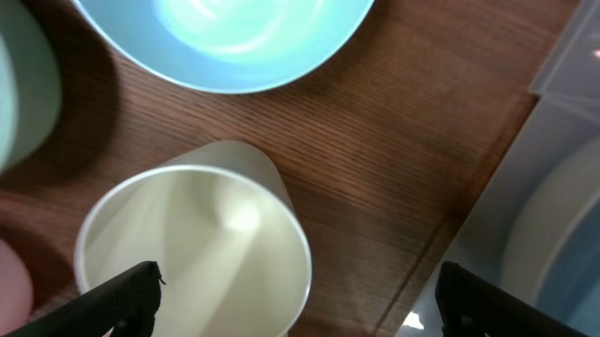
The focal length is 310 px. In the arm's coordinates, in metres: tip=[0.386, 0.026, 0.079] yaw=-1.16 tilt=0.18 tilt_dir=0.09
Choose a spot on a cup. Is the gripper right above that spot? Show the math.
Cup: pixel (199, 216)
Going straight down, the gripper lands at: (291, 181)
Error right in the picture ≈ -0.054 m
Error up in the picture ≈ -0.019 m
Picture right, in the arm's axes = (cos(yaw), sin(yaw)) = (cos(-1.16), sin(-1.16)) = (0.399, -0.917)
Picture up, in the arm's axes = (-sin(yaw), cos(yaw)) = (0.917, 0.399)
Move = error right × picture right + error up × picture up = -0.054 × (0.399, -0.917) + (-0.019) × (0.917, 0.399) = (-0.039, 0.042) m
Goal = tip + move = (0.386, 0.026) + (-0.039, 0.042) = (0.347, 0.068) m
Distance to move = √((-0.039)² + 0.042²) = 0.057 m
Lined up (within 0.02 m)? 0.057 ≥ 0.02, so no
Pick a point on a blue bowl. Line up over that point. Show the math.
Blue bowl: pixel (221, 46)
Going straight down, the gripper lands at: (291, 181)
Error right in the picture ≈ -0.036 m
Error up in the picture ≈ 0.076 m
Picture right, in the arm's axes = (cos(yaw), sin(yaw)) = (cos(-1.16), sin(-1.16)) = (0.399, -0.917)
Picture up, in the arm's axes = (-sin(yaw), cos(yaw)) = (0.917, 0.399)
Move = error right × picture right + error up × picture up = -0.036 × (0.399, -0.917) + 0.076 × (0.917, 0.399) = (0.055, 0.063) m
Goal = tip + move = (0.386, 0.026) + (0.055, 0.063) = (0.441, 0.089) m
Distance to move = √(0.055² + 0.063²) = 0.084 m
Lined up already (within 0.02 m)? 0.084 ≥ 0.02, so no
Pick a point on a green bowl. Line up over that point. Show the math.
Green bowl: pixel (30, 79)
Going straight down, the gripper lands at: (291, 181)
Error right in the picture ≈ -0.113 m
Error up in the picture ≈ 0.058 m
Picture right, in the arm's axes = (cos(yaw), sin(yaw)) = (cos(-1.16), sin(-1.16)) = (0.399, -0.917)
Picture up, in the arm's axes = (-sin(yaw), cos(yaw)) = (0.917, 0.399)
Move = error right × picture right + error up × picture up = -0.113 × (0.399, -0.917) + 0.058 × (0.917, 0.399) = (0.008, 0.127) m
Goal = tip + move = (0.386, 0.026) + (0.008, 0.127) = (0.394, 0.153) m
Distance to move = √(0.008² + 0.127²) = 0.127 m
Lined up already (within 0.02 m)? 0.127 ≥ 0.02, so no
